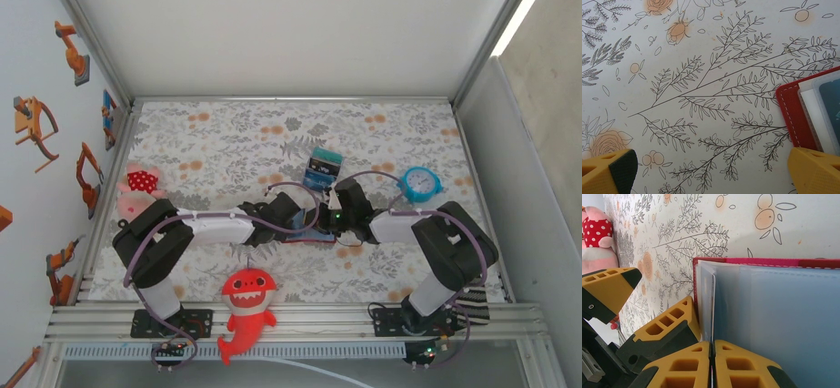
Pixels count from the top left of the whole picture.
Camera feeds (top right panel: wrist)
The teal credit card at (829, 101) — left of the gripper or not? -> no
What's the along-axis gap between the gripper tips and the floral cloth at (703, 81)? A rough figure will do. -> 4 cm
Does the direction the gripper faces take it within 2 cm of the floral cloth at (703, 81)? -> no
